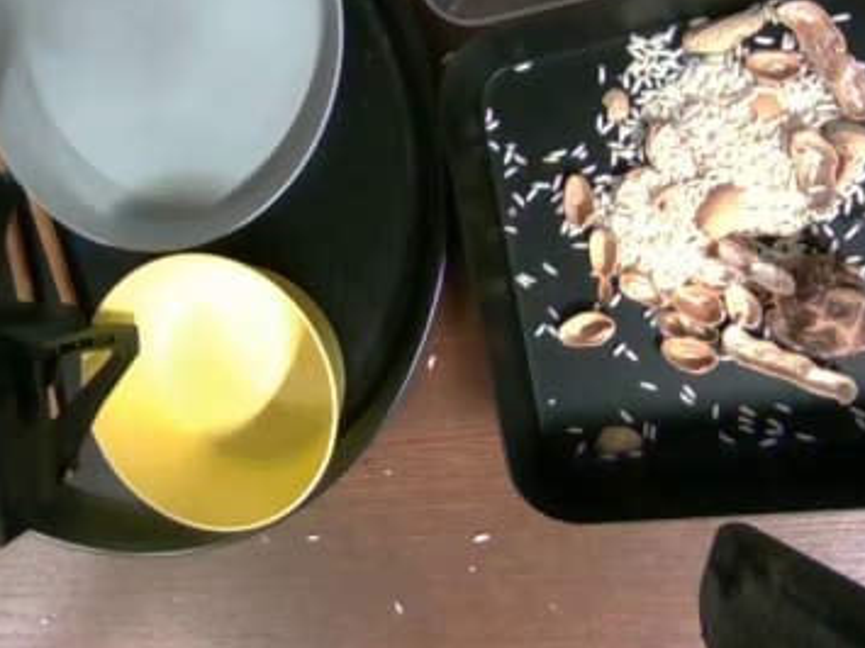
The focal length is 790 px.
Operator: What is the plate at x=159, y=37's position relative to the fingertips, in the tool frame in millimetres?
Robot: 77mm to the left, 18mm up and 302mm forward to reach the plate at x=159, y=37.
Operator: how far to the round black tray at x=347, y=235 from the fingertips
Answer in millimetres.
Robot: Roughly 259mm.
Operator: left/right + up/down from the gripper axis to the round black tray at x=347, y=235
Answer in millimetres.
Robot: The sideways and vertical offset from the gripper's axis to the round black tray at x=347, y=235 is 9mm to the right and 59mm down.
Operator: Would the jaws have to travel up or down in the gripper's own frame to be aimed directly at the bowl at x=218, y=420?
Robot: In the gripper's own frame, pointing straight at the bowl at x=218, y=420 requires the gripper to move down.
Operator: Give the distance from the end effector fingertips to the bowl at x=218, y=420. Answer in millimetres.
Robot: roughly 292mm
